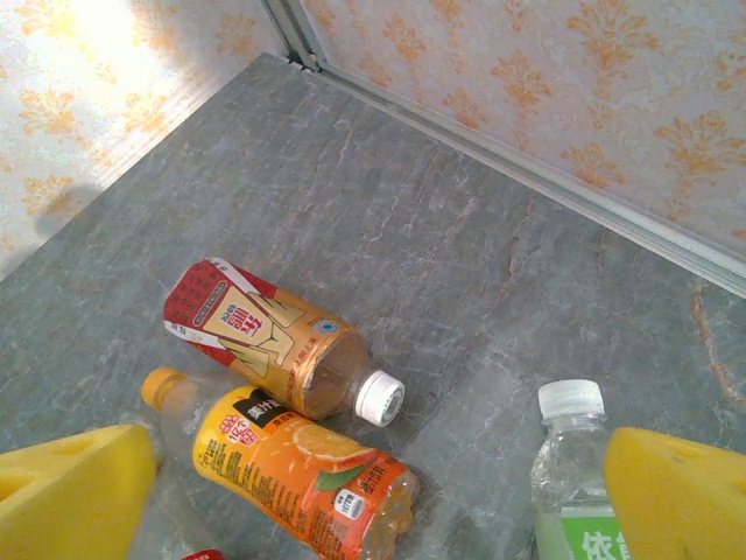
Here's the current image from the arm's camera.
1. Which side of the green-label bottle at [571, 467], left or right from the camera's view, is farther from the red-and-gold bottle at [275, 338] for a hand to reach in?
Right.
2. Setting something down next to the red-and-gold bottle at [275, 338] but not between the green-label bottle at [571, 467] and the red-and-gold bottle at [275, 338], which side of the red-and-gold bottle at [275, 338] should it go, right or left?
Left.
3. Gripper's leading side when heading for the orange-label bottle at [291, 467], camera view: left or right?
Left.
